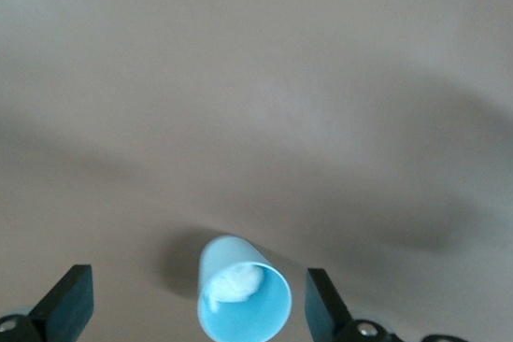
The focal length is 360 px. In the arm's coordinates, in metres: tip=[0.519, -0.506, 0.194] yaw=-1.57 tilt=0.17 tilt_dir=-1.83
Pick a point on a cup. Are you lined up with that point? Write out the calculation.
Cup: at (241, 324)
Where the gripper would land: (179, 190)
Offset right in the image ≈ 0.045 m
Offset up in the image ≈ -0.106 m
Image right, in the arm's axes = (cos(yaw), sin(yaw)) = (cos(-1.57), sin(-1.57)) = (0.001, -1.000)
Image up, in the arm's axes = (-sin(yaw), cos(yaw)) = (1.000, 0.001)
Move = offset right × image right + offset up × image up = 0.045 × (0.001, -1.000) + (-0.106) × (1.000, 0.001) = (-0.106, -0.045) m
New position = tip + move = (0.519, -0.506) + (-0.106, -0.045) = (0.413, -0.551) m
Length of the move = √((-0.106)² + (-0.045)²) = 0.115 m
Lined up (within 0.02 m)? 0.115 ≥ 0.02, so no
